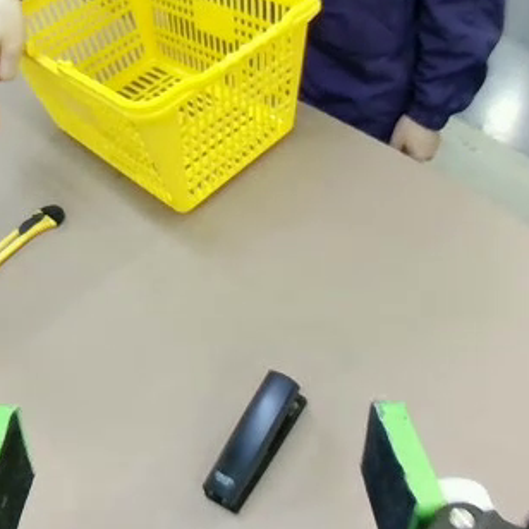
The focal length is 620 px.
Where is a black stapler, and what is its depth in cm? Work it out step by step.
Position in the image: (268, 418)
Edges: (217, 502), (292, 380)
Span in the image = sqrt((292 - 217)^2 + (502 - 380)^2) = 143 px
Actual span ≈ 11.5 cm
Depth = focal length * actual span / span in the image = 620 * 11.5 / 143 = 49.9 cm
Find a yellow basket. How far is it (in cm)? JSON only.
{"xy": [165, 52], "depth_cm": 89.2}
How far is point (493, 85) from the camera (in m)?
2.092
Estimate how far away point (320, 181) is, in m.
0.698
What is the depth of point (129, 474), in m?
0.517
